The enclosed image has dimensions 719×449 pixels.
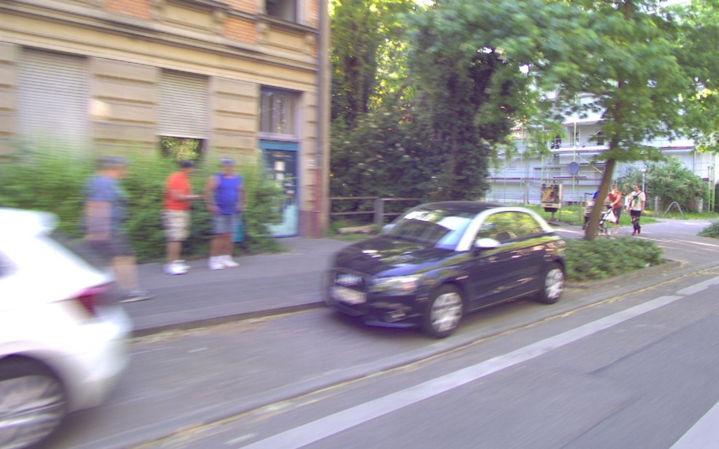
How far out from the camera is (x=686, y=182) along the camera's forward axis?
2684 centimetres

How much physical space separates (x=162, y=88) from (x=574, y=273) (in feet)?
28.7

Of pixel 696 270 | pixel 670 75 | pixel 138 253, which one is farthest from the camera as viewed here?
pixel 696 270

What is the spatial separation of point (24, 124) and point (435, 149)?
10.8m

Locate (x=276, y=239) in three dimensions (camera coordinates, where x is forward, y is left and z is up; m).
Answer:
(11.36, 1.93, -0.33)

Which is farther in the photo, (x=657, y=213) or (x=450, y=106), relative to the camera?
(x=657, y=213)

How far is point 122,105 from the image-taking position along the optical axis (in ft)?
30.2

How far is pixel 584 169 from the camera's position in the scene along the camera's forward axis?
37300 mm

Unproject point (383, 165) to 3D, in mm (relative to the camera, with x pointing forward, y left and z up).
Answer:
(15219, -748, 1798)

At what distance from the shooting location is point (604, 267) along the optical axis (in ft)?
30.3

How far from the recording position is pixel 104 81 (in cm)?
900

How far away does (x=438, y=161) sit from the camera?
15.3 meters

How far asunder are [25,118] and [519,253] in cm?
854

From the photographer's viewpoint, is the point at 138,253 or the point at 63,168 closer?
the point at 63,168

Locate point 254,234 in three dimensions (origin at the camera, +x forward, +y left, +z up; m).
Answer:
(9.50, 2.05, -0.18)

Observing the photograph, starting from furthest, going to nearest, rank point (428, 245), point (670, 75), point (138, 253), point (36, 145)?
point (670, 75)
point (138, 253)
point (36, 145)
point (428, 245)

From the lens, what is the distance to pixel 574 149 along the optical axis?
3603 cm

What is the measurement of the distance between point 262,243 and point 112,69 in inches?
167

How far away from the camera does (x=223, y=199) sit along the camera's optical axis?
804 centimetres

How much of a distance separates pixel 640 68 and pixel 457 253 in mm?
5303

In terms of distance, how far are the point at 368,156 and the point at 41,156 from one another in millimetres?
9664

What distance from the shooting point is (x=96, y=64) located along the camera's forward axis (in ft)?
29.3

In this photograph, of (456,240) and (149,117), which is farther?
(149,117)
